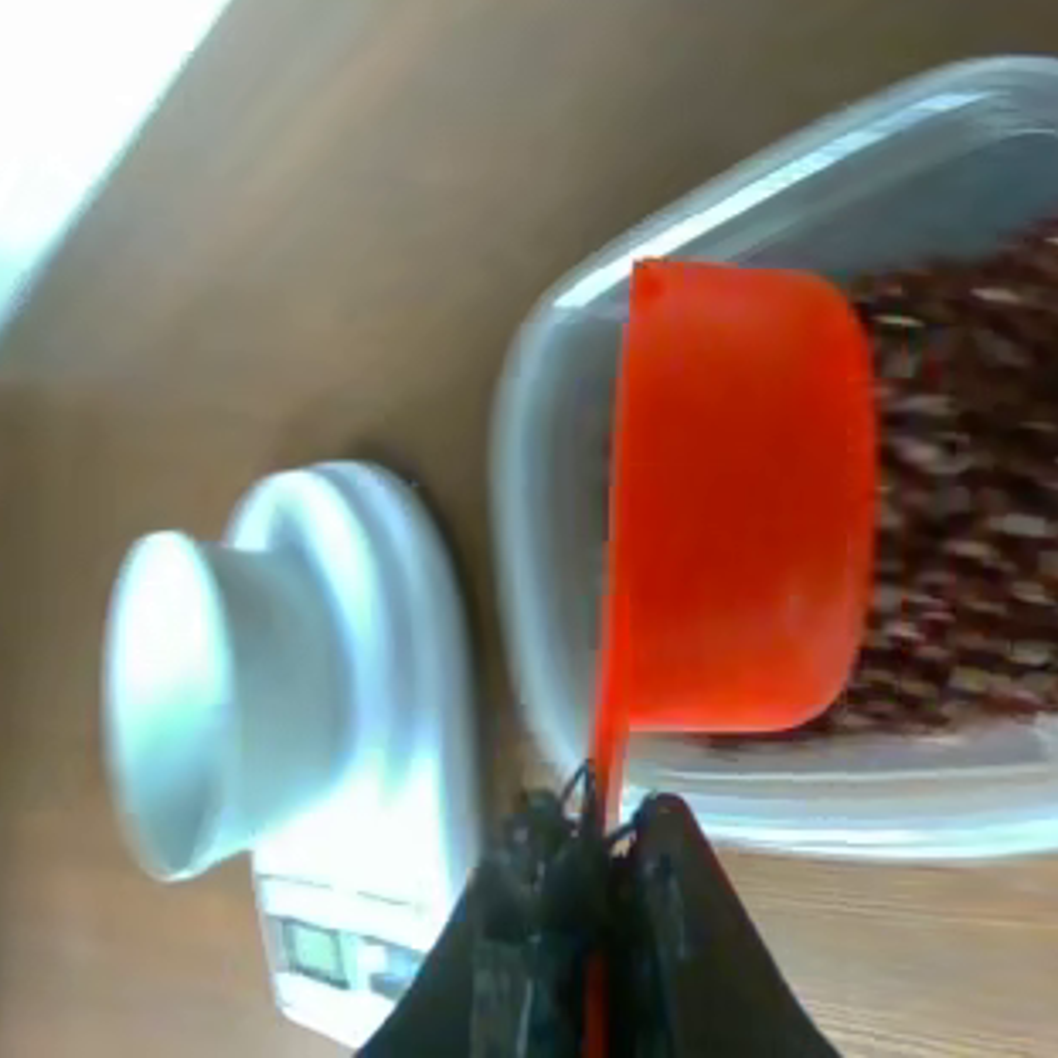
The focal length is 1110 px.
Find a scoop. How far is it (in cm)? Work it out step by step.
Location: (746, 426)
Opposite edges: (726, 734), (758, 269)
Size in pixels = sqrt((758 - 726)**2 + (734 - 269)**2) = 466 px
Physical size ~ 4.6 cm
Distance from the camera = focal length * physical size / size in pixels = 1110 * 4.6 / 466 = 11.0 cm
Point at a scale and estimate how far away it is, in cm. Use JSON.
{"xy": [324, 610], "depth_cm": 38.8}
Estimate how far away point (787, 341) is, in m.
0.107
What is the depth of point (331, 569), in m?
0.393
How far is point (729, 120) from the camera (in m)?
0.310
